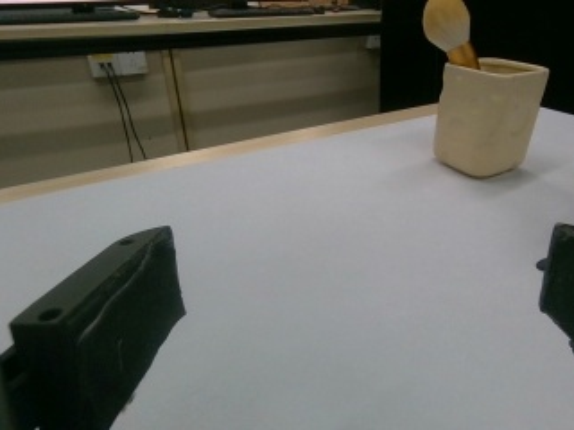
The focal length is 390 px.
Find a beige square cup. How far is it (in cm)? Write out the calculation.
Position in the image: (488, 106)
Opposite edges: (437, 108), (532, 126)
Span in pixels = sqrt((532 - 437)**2 + (126 - 108)**2) = 97 px
Real span ~ 9.9 cm
Distance = focal length * real span / span in pixels = 390 * 9.9 / 97 = 39.8 cm
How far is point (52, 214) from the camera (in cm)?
35.2
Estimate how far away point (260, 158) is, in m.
0.463
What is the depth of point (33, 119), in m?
1.211
